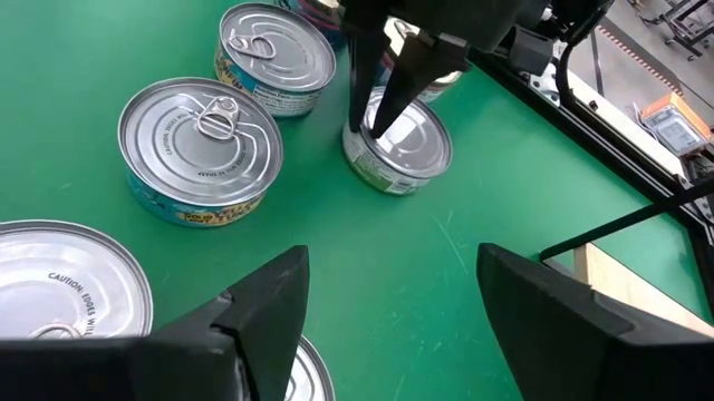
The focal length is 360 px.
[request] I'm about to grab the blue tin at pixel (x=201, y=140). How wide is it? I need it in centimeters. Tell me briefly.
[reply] Around 8.4 centimeters across.
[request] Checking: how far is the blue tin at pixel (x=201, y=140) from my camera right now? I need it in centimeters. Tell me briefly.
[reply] About 20.3 centimeters.
